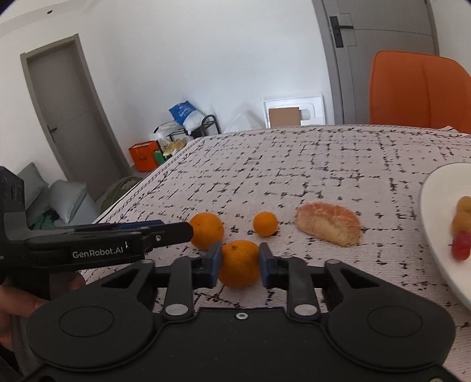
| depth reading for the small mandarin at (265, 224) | 8.3 in |
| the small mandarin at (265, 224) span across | 1.0 in |
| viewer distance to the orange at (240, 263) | 5.0 in |
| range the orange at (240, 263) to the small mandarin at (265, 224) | 3.5 in |
